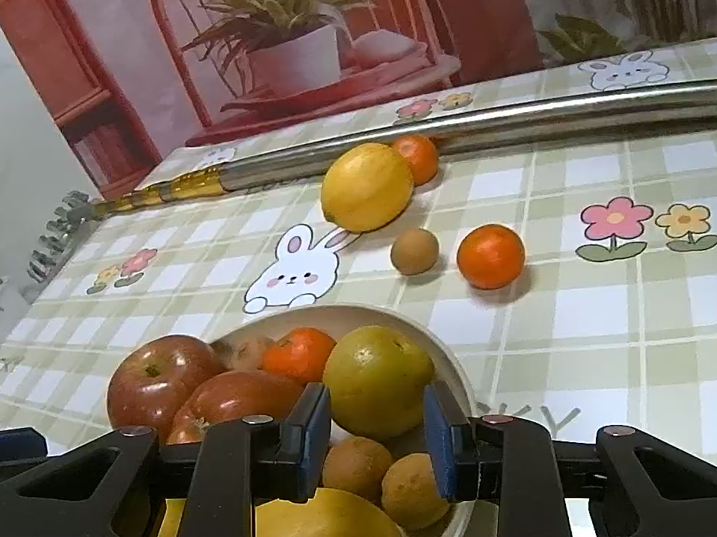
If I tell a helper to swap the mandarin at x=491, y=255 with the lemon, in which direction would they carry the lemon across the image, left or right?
right
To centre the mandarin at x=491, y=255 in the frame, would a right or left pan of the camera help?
right
